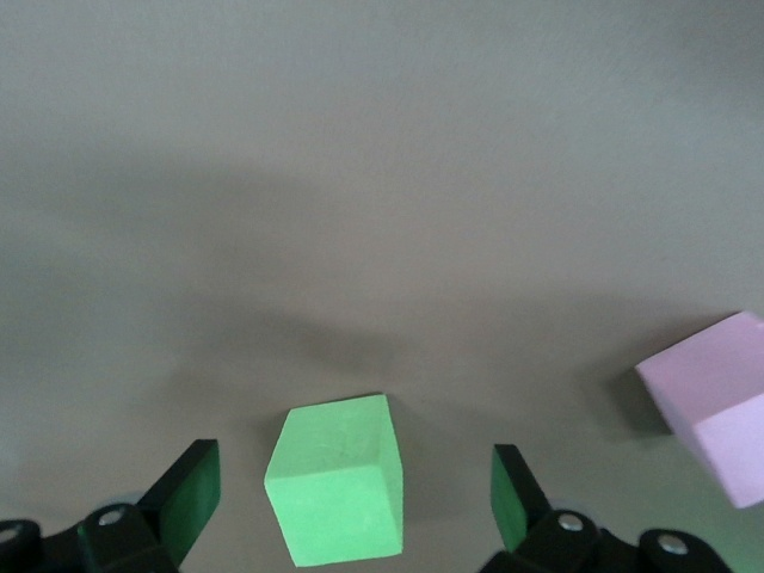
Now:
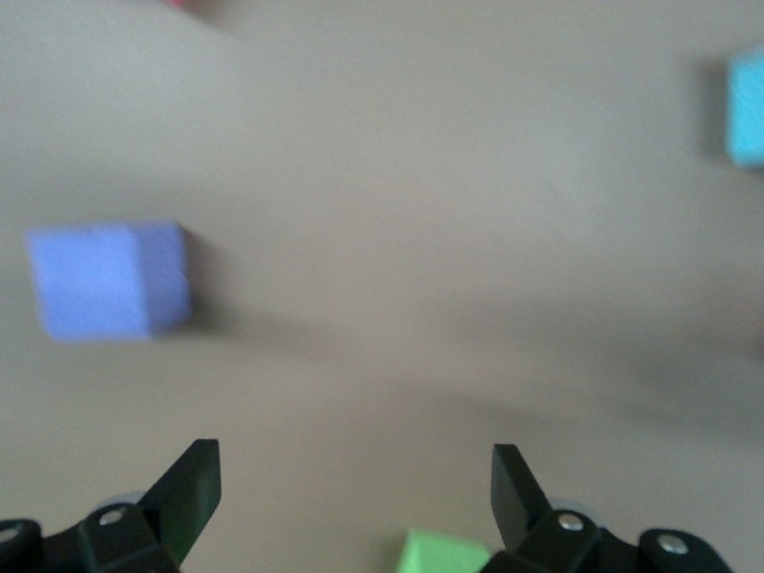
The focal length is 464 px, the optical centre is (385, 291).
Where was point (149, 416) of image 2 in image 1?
out of view
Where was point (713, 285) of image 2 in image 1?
out of view
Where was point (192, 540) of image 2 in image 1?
on the gripper
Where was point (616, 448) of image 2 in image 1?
[652, 38]
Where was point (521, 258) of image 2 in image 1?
out of view
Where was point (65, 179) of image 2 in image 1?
out of view
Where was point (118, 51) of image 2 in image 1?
out of view
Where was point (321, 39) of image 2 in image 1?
out of view
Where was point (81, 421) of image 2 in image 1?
out of view
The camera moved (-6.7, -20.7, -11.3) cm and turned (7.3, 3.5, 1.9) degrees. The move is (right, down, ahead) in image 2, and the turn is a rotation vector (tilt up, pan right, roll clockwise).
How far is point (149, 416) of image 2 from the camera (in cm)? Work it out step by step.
In image 1: out of view, so can't triangulate
Depth ≈ 33.3 cm
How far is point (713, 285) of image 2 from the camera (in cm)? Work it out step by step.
In image 1: out of view, so can't triangulate
Depth ≈ 31.5 cm
